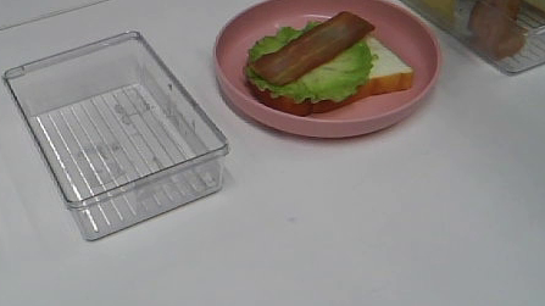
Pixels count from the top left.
Would the plate at (x=400, y=29) be left of centre in a horizontally flipped copy of this image?
[A] yes [B] no
=> A
If the camera panned right, would the plate at (x=400, y=29)'s distance from the centre of the view grow?
[A] no [B] yes
=> A
